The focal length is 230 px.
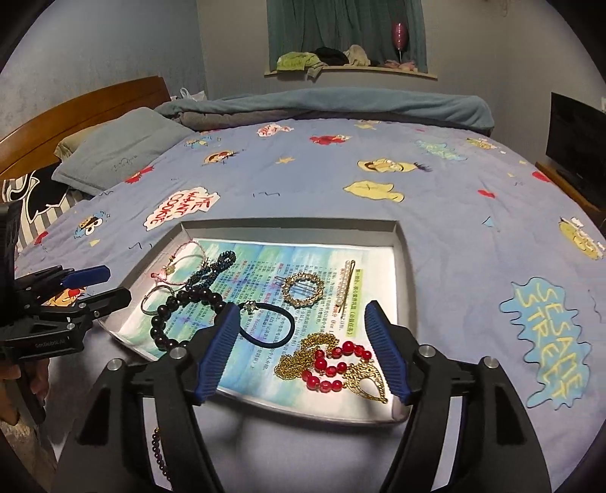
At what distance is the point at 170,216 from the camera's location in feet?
1.276

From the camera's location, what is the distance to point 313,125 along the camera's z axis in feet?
2.822

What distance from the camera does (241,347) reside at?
179 mm

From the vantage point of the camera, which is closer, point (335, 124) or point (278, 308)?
point (278, 308)

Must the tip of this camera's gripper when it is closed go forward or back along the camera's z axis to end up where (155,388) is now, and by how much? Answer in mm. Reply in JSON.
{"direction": "back", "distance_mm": 77}

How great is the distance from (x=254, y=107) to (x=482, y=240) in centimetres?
112.1

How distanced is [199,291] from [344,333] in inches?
6.05

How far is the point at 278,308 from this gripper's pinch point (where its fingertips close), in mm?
83

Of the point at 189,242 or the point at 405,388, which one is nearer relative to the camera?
the point at 405,388

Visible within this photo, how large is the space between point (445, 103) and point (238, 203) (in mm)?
1046

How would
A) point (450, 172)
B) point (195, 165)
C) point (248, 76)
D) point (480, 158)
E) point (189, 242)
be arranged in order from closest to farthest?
point (189, 242), point (450, 172), point (480, 158), point (195, 165), point (248, 76)

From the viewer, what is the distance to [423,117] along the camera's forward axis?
0.821 m

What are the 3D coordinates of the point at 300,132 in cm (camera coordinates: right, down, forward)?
(0.3, -41.7, 77.0)

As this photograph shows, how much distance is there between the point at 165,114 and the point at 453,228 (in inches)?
59.79

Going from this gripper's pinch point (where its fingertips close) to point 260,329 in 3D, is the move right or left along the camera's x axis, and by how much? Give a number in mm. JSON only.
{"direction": "left", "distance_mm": 36}

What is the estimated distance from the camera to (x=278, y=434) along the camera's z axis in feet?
0.384

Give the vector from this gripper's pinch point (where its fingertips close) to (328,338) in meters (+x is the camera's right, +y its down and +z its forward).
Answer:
(0.021, 0.035, 0.046)

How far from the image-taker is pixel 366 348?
16.2cm

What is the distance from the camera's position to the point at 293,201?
364 mm

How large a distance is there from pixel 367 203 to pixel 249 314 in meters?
0.231

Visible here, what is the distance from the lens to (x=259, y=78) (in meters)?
1.795

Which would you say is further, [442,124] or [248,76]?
[248,76]

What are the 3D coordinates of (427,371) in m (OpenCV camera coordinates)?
(0.043, 0.041, 0.062)

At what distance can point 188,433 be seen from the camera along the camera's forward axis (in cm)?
3.9

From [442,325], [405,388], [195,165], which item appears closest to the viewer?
[405,388]

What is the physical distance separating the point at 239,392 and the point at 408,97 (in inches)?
47.00

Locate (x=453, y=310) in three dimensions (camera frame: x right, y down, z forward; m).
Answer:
(0.137, 0.055, 0.171)
